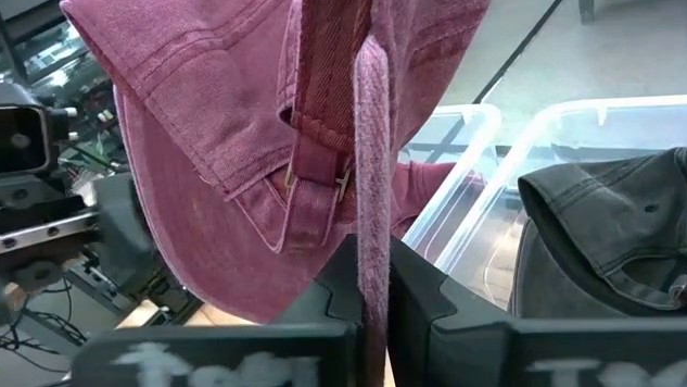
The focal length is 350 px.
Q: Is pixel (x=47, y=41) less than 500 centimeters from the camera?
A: Yes.
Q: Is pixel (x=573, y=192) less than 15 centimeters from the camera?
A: No.
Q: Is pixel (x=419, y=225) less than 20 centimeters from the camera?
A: No.
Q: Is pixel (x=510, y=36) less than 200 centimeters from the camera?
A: No.
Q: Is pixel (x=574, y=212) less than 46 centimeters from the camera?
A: Yes.
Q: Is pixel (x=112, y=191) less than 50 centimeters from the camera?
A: Yes.
